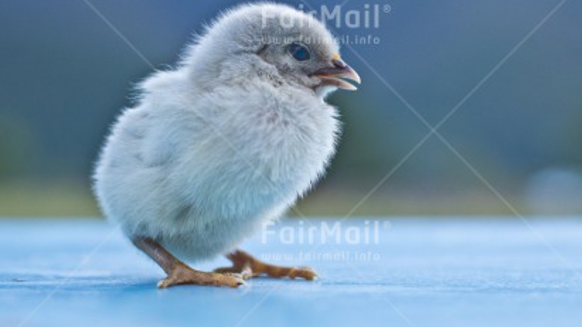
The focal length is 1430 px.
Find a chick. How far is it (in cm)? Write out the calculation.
Pixel: (224, 142)
Edge pixels: (147, 252), (312, 17)
Apparent size = √((312 - 147)² + (252 - 17)²) = 287 px
Actual size ≈ 8.2 cm
Distance = focal length · actual size / apparent size = 1430 · 8.2 / 287 = 40.9 cm
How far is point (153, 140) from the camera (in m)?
0.41
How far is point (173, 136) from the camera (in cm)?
40.0
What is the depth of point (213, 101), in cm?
39.8
